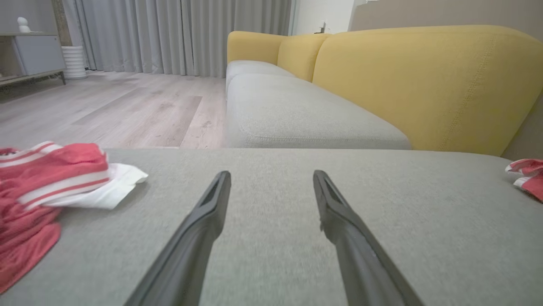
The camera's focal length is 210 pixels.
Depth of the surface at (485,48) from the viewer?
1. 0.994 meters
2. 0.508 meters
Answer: 2.
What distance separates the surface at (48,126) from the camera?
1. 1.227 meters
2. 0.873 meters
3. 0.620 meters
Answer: 1.
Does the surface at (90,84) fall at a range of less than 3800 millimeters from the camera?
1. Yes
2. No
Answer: 1.
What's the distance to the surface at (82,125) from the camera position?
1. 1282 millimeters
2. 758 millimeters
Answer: 1.
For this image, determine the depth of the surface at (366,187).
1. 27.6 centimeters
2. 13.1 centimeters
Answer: 1.
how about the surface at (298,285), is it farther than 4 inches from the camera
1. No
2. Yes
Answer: 2.
